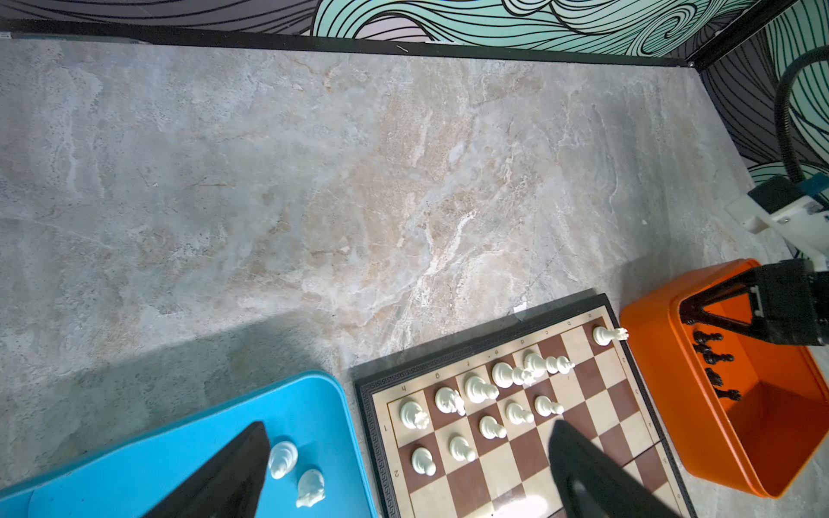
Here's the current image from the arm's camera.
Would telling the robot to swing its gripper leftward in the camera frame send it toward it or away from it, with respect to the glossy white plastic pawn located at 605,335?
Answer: Away from it
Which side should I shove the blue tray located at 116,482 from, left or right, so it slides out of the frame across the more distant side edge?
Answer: Left
